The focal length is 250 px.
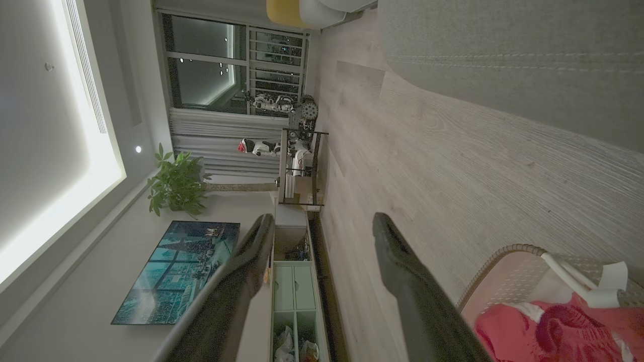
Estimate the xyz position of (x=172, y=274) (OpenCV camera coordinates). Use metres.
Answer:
(-1.272, 0.794, 2.151)

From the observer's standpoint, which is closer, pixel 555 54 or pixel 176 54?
pixel 555 54

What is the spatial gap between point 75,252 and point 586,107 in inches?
134.59

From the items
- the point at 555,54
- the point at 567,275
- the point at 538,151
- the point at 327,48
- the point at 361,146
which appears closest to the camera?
the point at 555,54

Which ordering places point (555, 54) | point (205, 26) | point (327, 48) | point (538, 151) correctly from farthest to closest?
point (205, 26) → point (327, 48) → point (538, 151) → point (555, 54)

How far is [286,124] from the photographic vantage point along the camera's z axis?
395.5 centimetres

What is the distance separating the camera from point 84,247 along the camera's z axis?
2.397 meters

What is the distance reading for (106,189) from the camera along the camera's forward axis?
2.964m

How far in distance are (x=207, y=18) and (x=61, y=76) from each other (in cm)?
180.5

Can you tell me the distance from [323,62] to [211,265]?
2.623 m

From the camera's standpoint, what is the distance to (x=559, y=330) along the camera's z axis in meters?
0.316

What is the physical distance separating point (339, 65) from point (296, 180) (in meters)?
1.209

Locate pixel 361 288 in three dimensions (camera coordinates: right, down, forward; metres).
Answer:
(0.233, 0.608, 1.436)

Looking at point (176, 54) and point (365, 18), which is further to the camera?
point (176, 54)

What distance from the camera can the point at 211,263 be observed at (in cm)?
229.4

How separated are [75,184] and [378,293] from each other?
10.862 ft

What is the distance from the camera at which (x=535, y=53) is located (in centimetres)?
19.3

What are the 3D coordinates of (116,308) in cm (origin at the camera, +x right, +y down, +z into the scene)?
(-157.5, 97.6, 190.5)

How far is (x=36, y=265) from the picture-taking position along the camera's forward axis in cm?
206.0

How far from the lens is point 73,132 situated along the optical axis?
2641mm

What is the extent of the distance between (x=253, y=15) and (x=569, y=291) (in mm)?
3989

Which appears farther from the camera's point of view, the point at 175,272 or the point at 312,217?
the point at 312,217

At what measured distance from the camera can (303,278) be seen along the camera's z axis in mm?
1971
